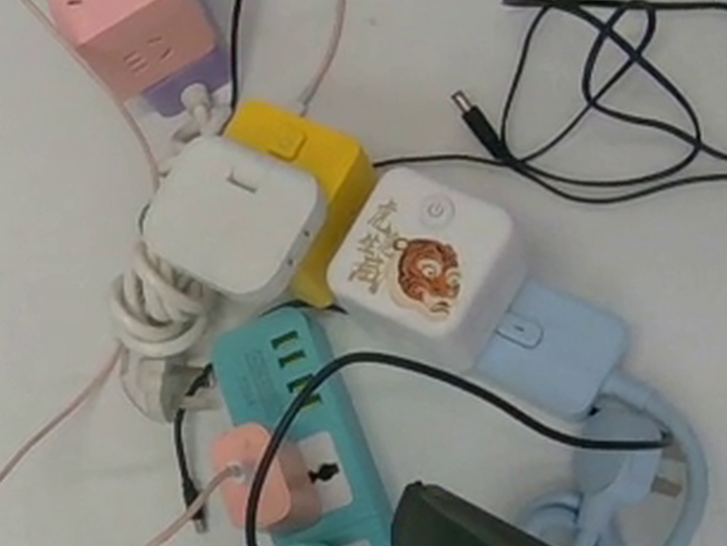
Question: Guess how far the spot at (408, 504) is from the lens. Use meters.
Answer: It's 0.147 meters away.

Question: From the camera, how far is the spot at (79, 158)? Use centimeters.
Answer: 56.1 centimeters from the camera.

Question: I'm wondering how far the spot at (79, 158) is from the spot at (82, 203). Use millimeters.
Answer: 27 millimeters or so.

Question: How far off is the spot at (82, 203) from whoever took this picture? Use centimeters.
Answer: It's 55.3 centimeters away.

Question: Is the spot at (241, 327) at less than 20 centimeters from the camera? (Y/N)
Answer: N

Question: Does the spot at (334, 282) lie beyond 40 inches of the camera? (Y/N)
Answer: N

